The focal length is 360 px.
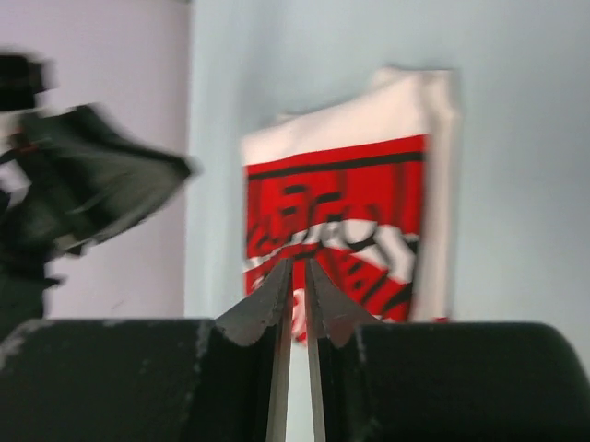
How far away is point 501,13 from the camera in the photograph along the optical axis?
8.18 inches

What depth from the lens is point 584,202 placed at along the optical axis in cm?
18.3

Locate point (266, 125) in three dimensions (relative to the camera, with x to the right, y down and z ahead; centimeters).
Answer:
(-3.2, -13.0, 42.1)

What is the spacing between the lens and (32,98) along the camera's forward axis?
0.28m

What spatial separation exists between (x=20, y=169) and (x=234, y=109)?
0.937 ft

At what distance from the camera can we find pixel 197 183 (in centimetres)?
61.1

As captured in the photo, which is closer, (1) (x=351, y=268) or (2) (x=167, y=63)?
(1) (x=351, y=268)

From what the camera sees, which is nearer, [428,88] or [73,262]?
[428,88]

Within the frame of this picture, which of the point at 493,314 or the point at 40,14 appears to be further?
the point at 40,14

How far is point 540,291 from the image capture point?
202 mm

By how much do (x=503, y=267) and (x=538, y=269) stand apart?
1.9 centimetres

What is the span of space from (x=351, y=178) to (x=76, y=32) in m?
0.56

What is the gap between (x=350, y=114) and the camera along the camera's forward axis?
0.31 m

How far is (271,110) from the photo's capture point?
1.346ft

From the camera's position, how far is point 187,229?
0.66 meters

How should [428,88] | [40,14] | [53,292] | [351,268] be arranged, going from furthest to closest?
[53,292] → [40,14] → [351,268] → [428,88]

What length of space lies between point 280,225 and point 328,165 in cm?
9.8

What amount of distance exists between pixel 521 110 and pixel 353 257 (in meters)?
0.16

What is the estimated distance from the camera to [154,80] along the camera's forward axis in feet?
2.15

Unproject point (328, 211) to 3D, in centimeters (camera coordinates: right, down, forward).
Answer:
(3.2, -2.2, 33.0)

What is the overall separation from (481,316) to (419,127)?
0.14 m

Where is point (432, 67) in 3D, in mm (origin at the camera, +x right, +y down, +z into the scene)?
(98, -119, 247)

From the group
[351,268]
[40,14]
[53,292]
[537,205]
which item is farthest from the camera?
[53,292]
